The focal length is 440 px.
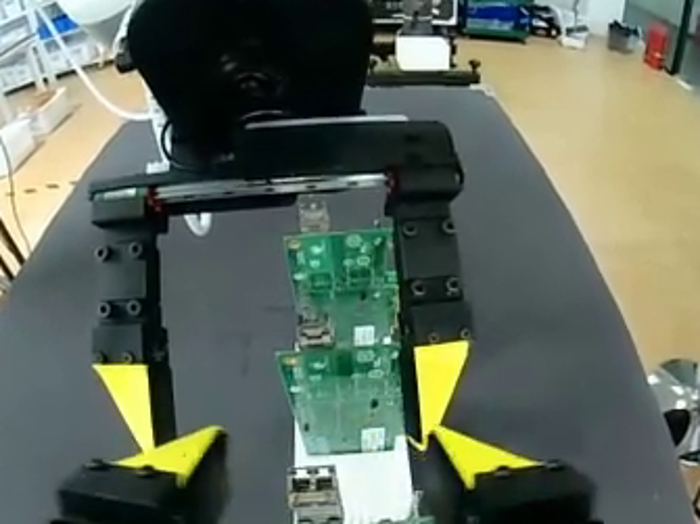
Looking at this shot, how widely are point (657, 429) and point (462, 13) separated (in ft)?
11.78

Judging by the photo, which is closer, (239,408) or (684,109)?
(239,408)

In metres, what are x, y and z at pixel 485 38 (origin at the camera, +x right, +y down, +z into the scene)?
(1.137, -1.878, 3.234)

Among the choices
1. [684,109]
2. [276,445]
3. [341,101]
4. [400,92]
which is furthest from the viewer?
[684,109]

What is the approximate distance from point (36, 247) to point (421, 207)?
0.55m

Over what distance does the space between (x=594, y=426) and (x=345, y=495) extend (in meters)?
0.20

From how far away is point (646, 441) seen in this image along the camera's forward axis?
269 millimetres

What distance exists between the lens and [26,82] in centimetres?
348.0

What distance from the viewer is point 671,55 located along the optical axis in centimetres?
292.3

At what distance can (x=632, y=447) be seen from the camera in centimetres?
26.8

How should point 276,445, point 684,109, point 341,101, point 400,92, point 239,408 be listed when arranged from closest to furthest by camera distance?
1. point 341,101
2. point 276,445
3. point 239,408
4. point 400,92
5. point 684,109

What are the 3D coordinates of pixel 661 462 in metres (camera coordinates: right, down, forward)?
(0.244, 0.153, 0.253)

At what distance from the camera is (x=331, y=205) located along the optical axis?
49.8 cm

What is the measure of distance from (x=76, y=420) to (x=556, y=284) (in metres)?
0.46

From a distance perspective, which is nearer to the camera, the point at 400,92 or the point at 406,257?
the point at 406,257

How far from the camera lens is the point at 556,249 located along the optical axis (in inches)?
16.99

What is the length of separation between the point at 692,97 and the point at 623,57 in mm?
802

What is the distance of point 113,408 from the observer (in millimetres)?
319

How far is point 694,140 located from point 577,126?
0.92 metres

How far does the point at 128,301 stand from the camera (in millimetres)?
138

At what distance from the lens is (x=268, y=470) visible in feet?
0.93

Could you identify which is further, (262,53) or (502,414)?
(502,414)

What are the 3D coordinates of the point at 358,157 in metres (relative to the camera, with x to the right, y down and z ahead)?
(0.003, -0.036, 0.149)
